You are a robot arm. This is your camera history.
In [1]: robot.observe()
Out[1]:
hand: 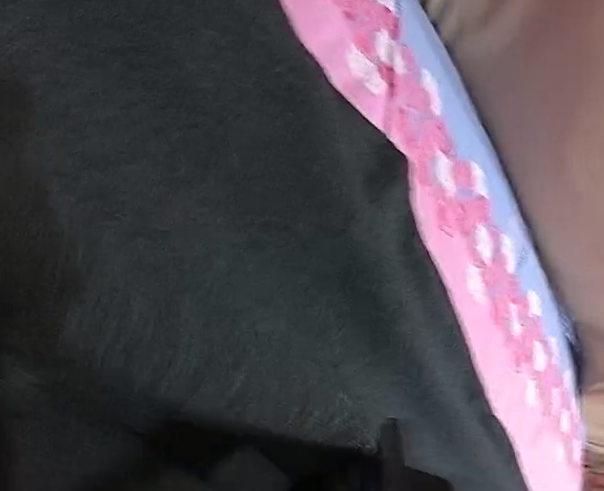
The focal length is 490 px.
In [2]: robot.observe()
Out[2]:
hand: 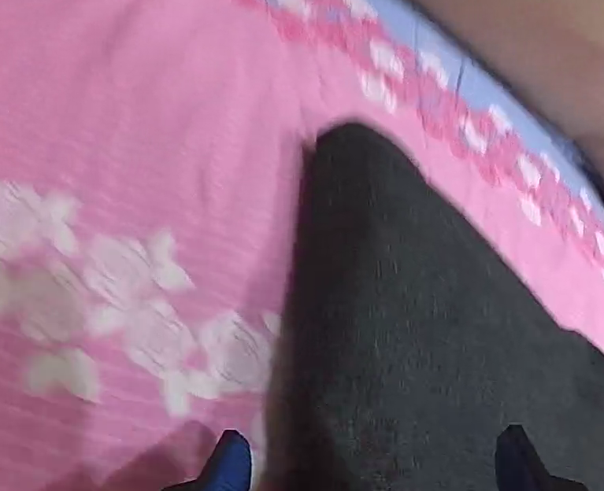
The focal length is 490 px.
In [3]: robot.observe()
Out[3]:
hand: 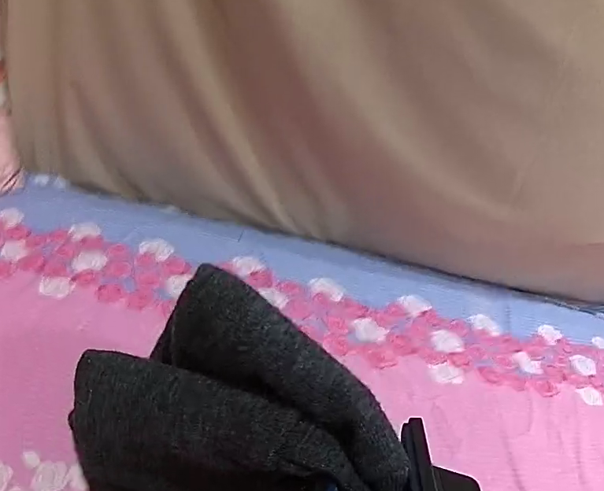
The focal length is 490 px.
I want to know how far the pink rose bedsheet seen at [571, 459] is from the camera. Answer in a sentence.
Along the camera's viewing axis, the pink rose bedsheet seen at [571, 459] is 0.368 meters out.
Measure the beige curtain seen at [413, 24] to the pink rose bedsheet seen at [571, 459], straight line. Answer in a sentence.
The beige curtain seen at [413, 24] and the pink rose bedsheet seen at [571, 459] sit about 0.430 meters from each other.
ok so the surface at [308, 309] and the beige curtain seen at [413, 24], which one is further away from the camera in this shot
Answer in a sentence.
Looking at the surface at [308, 309] and the beige curtain seen at [413, 24], the one further back is the surface at [308, 309].
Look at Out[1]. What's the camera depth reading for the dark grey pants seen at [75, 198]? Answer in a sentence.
The depth of the dark grey pants seen at [75, 198] is 0.106 meters.
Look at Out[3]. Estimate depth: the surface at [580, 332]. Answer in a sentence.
The estimated depth of the surface at [580, 332] from the camera is 0.583 meters.
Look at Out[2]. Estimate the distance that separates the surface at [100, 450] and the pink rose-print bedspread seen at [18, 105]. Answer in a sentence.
The segment joining the surface at [100, 450] and the pink rose-print bedspread seen at [18, 105] has a length of 0.117 meters.
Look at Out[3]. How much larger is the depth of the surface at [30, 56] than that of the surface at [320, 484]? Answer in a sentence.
From the viewpoint, the surface at [30, 56] is farther than the surface at [320, 484] by approximately 0.419 meters.
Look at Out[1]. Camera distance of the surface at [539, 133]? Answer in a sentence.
In camera coordinates, the surface at [539, 133] has a depth of 0.432 meters.
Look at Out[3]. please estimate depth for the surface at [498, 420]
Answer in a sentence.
The surface at [498, 420] is at a depth of 0.403 meters.
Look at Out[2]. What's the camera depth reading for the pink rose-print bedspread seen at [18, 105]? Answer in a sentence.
The pink rose-print bedspread seen at [18, 105] appears at a camera distance of 0.145 meters.
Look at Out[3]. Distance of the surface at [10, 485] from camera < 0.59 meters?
Yes.
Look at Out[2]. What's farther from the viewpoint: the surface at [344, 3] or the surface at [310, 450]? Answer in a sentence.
Between the surface at [344, 3] and the surface at [310, 450], the greater distance from the camera belongs to the surface at [344, 3].
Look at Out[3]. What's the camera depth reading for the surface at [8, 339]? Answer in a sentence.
The camera sees the surface at [8, 339] at a depth of 0.348 meters.
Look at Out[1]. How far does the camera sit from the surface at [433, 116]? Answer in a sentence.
The distance from the camera to the surface at [433, 116] is 0.374 meters.
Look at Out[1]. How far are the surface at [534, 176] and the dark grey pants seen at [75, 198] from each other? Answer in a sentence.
In the real scene, the surface at [534, 176] and the dark grey pants seen at [75, 198] are separated by 0.482 meters, point to point.
